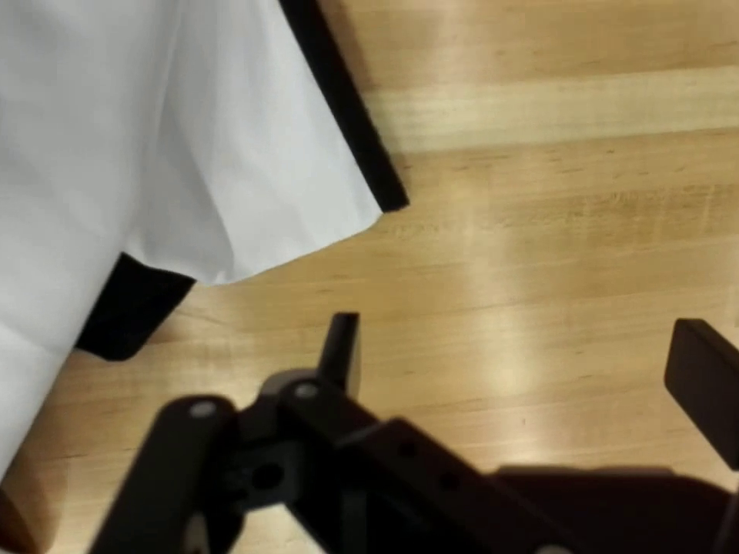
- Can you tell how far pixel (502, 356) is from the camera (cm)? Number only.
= 28.4
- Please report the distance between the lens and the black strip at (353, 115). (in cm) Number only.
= 22.7
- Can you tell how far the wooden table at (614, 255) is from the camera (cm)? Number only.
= 26.7
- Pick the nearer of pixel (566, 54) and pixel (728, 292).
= pixel (566, 54)
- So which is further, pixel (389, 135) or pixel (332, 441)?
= pixel (389, 135)
